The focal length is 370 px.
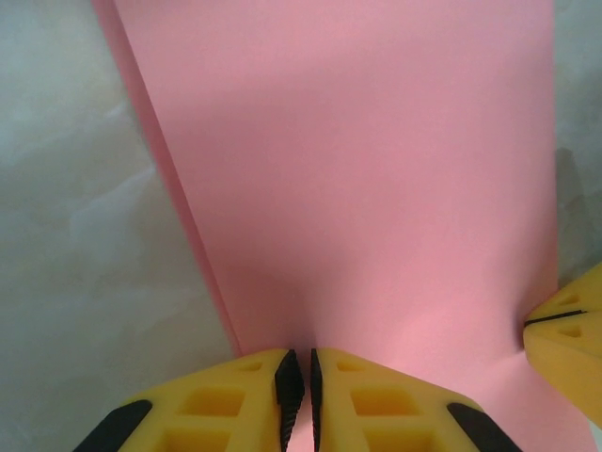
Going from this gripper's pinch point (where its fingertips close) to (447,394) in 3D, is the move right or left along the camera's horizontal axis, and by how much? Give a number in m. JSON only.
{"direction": "right", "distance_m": 0.027}

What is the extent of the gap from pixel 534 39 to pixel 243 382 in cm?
10.8

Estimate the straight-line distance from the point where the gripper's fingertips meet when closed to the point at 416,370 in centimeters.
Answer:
3.3

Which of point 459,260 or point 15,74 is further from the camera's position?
point 459,260

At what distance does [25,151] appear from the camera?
0.064 meters

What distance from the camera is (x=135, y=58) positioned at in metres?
0.066

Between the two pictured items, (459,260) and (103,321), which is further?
(459,260)

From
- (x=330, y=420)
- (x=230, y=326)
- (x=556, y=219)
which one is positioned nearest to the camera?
(x=330, y=420)

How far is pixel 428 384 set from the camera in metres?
0.070

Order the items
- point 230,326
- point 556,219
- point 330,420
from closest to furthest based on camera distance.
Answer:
point 330,420 → point 230,326 → point 556,219

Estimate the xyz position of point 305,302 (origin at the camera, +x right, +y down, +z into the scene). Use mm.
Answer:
(2, 17, 86)

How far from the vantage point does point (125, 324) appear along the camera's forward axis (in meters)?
0.074

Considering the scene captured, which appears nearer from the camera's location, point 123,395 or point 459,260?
point 123,395

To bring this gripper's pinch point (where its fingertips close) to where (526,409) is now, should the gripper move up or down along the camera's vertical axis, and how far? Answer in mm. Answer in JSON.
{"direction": "down", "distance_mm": 23}

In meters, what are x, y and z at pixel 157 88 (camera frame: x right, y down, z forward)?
(-0.025, -0.026, 0.068)

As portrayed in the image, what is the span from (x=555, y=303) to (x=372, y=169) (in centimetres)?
7.3

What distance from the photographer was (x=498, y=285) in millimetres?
104

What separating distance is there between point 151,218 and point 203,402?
0.036 meters

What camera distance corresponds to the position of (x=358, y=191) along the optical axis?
85mm

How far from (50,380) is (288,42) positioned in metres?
0.081

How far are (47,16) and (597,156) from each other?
14.1 cm

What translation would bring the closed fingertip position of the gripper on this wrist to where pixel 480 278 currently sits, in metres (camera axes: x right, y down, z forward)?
(0.051, -0.021, 0.008)

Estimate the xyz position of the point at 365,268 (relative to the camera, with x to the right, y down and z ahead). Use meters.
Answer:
(0.017, 0.010, 0.090)

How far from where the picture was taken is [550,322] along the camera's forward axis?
0.105m

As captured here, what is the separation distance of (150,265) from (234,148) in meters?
0.029

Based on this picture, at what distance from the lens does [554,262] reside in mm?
110

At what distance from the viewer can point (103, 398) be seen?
0.246ft
